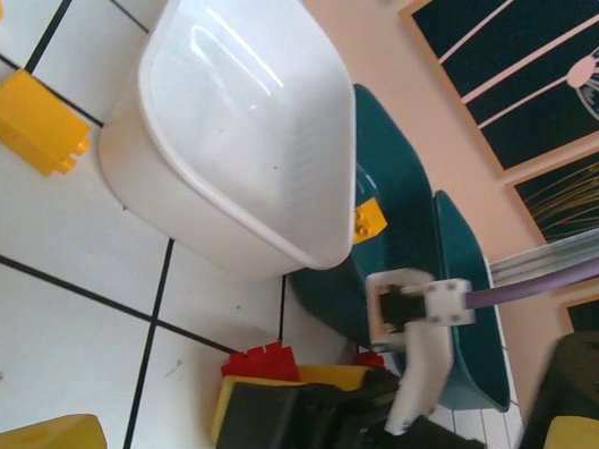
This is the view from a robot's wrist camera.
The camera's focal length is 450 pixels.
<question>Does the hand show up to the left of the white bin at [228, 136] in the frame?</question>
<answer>nope</answer>
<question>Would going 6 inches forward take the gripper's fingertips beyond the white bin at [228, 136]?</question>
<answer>nope</answer>
